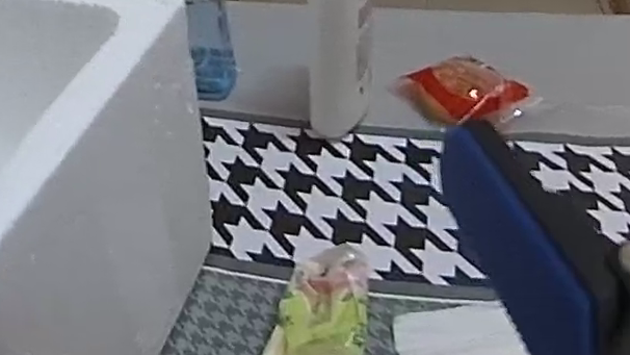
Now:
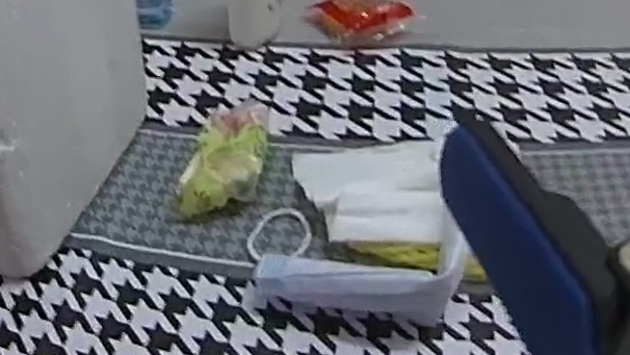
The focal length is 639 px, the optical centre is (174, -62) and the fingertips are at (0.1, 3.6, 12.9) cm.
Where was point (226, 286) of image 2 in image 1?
out of view
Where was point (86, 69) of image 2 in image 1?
[138, 249]
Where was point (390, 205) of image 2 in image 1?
out of view
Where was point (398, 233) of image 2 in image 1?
out of view
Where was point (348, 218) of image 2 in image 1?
out of view
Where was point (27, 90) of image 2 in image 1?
[60, 321]
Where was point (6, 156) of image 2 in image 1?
out of view
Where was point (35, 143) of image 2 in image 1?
out of view
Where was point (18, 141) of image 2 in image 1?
out of view
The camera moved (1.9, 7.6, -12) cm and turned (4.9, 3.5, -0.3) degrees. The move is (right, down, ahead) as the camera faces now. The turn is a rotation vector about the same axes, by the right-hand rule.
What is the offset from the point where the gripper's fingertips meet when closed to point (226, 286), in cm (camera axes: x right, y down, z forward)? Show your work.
In image 1: out of view, so can't triangulate
Depth by eye: about 28.4 cm
Right of the camera: about 2.6 cm
Down from the camera: about 17.3 cm
Offset = (right, down, depth) - fingertips = (2.6, 17.3, 28.4) - (0.1, 3.6, 12.9) = (2.5, 13.7, 15.5) cm
Is that point where the fingertips would close? no
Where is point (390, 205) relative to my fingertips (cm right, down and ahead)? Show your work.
In image 1: out of view, so can't triangulate
Depth by eye: about 29.0 cm
Right of the camera: about 10.9 cm
Down from the camera: about 13.5 cm
Offset = (right, down, depth) - fingertips = (10.9, 13.5, 29.0) - (0.1, 3.6, 12.9) = (10.8, 9.9, 16.1) cm
Is that point where the fingertips would close? no
